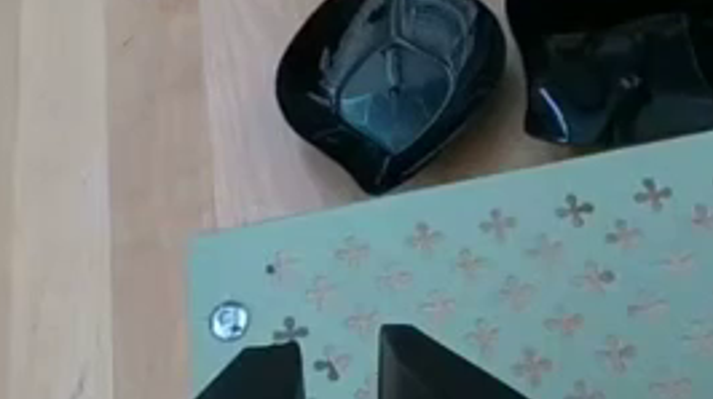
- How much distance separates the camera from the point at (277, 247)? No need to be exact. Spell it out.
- eight inches
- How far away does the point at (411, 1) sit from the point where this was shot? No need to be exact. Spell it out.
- fourteen inches
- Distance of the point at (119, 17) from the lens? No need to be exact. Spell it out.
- sixteen inches
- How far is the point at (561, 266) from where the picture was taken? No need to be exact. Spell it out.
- seven inches
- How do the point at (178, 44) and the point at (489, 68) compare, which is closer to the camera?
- the point at (489, 68)
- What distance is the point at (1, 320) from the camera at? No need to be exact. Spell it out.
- fourteen inches
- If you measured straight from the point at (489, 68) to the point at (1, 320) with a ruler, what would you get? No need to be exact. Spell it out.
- nine inches
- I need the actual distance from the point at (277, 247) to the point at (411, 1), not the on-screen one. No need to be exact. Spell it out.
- seven inches
